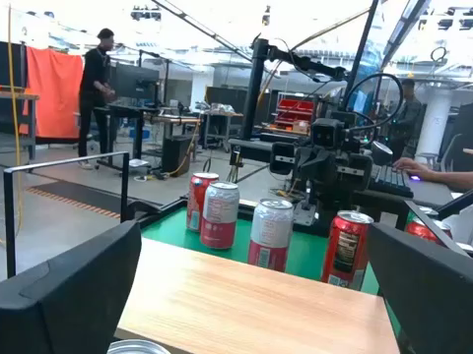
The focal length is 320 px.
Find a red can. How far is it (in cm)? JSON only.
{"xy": [201, 178], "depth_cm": 65.5}
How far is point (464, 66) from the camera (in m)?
4.098
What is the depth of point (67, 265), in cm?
7.2
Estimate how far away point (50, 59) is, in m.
4.954
